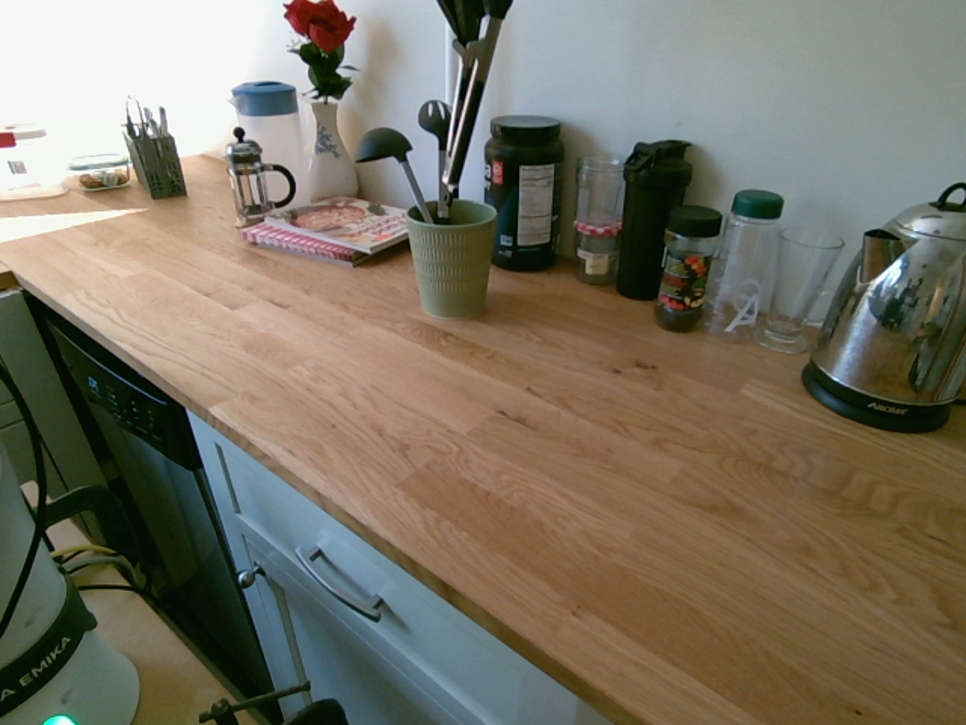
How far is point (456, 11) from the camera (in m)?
0.695
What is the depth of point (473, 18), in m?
0.706
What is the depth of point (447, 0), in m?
0.692
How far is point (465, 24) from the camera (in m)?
0.702
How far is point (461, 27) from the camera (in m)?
0.711
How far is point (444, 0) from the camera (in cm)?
69.5
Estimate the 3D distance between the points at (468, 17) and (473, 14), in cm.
0.8
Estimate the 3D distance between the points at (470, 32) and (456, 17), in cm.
2.2
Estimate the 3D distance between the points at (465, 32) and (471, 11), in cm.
2.3
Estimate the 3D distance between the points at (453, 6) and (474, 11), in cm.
2.6
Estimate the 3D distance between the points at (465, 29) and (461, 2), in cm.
3.2
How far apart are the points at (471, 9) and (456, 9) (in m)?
0.018
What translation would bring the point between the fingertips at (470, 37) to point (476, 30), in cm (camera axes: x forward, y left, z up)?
-0.9, -0.7, 0.3
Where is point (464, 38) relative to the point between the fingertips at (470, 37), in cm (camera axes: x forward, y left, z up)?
-0.8, 0.7, -0.6
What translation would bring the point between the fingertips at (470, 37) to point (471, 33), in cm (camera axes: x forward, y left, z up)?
-1.2, -0.2, -0.3
